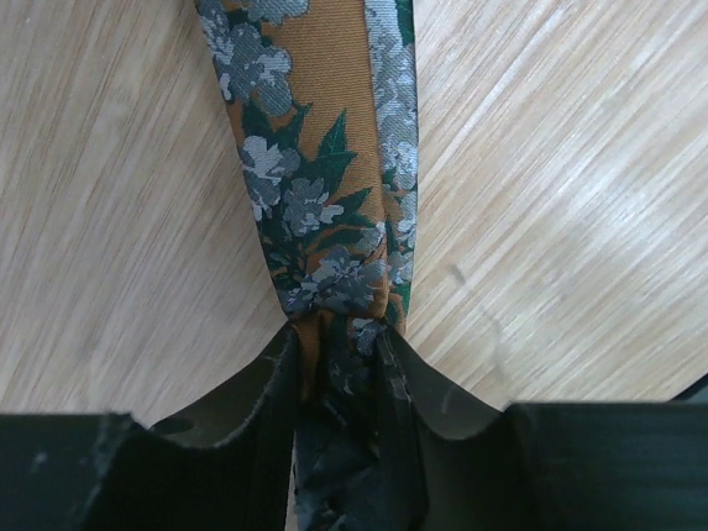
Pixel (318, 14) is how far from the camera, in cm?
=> ~9.6 centimetres
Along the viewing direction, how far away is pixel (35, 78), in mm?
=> ~98 millimetres
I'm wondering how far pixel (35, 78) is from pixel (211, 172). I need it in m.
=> ~0.040 metres
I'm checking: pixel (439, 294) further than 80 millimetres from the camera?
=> yes
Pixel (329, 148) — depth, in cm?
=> ~11.1 centimetres
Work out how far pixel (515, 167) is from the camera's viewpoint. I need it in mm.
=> ~131 millimetres
